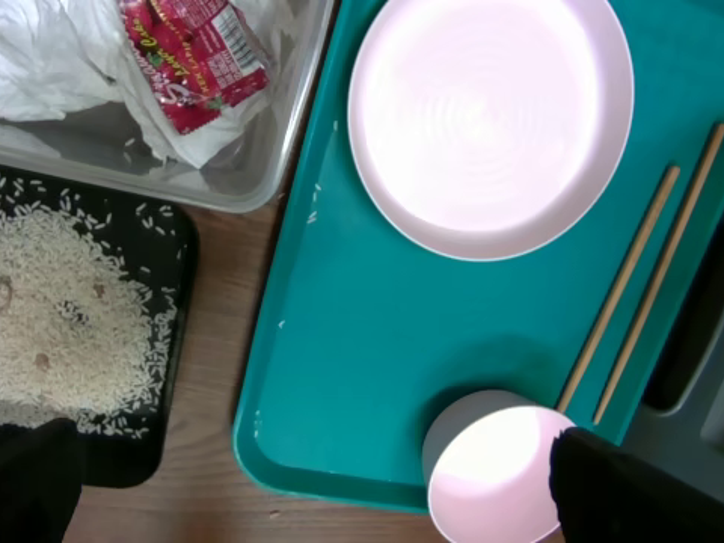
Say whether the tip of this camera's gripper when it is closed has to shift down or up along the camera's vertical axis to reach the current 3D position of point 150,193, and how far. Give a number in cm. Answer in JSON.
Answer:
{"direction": "up", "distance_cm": 7.0}

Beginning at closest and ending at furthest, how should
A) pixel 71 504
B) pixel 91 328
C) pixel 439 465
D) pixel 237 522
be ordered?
pixel 71 504
pixel 91 328
pixel 439 465
pixel 237 522

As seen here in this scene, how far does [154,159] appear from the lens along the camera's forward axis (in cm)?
27.2

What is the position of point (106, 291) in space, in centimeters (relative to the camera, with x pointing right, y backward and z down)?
(-16.4, -29.9, 1.3)

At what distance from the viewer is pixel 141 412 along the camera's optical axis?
323 mm

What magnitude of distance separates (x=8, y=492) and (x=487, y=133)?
323 mm

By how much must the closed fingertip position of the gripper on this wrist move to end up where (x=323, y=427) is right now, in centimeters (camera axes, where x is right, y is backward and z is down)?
(-2.0, -26.5, 8.1)

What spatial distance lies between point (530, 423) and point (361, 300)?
0.15m

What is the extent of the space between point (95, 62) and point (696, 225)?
0.41 metres

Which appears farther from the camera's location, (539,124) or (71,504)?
(539,124)

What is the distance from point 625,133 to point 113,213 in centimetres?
33.7

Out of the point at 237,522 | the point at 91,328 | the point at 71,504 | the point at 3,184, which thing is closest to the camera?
the point at 71,504

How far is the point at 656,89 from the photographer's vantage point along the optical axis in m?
0.35

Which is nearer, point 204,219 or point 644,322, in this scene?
point 204,219

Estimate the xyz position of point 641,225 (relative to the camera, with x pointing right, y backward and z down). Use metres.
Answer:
(0.205, -0.378, -0.034)

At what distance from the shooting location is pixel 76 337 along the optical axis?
0.986ft

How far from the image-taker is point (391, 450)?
37.7 centimetres

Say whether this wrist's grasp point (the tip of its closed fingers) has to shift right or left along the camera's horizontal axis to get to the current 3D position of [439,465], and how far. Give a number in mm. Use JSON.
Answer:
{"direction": "right", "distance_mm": 61}

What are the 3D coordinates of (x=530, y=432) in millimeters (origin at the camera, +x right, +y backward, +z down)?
(124, -375, 120)

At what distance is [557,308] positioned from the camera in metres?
0.38

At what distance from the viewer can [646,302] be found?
0.39 m

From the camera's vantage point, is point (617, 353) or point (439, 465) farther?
point (617, 353)

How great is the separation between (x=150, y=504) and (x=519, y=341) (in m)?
0.30

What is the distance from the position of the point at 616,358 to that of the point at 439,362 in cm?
14.6

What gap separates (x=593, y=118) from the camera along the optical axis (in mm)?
347

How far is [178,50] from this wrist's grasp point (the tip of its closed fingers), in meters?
0.23

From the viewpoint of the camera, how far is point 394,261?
34.1 centimetres
